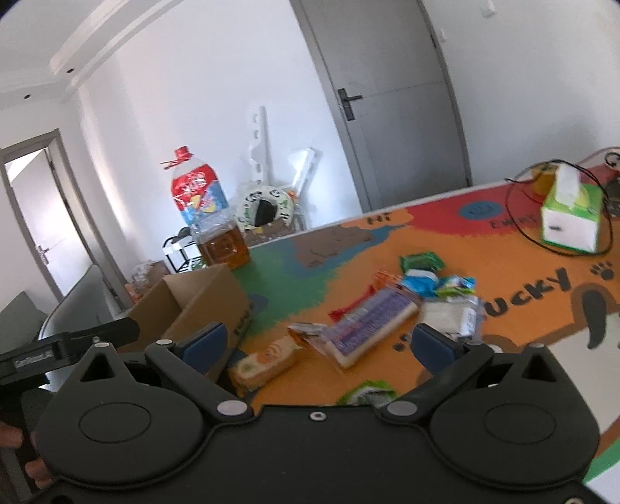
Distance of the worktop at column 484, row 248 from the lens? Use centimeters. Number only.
39.9
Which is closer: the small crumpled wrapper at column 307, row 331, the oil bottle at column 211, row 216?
small crumpled wrapper
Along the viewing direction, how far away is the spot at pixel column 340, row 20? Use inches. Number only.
58.1
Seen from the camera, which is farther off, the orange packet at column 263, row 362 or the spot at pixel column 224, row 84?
spot at pixel column 224, row 84
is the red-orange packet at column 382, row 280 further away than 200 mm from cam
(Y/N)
Y
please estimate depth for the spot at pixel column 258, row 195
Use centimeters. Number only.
177.7
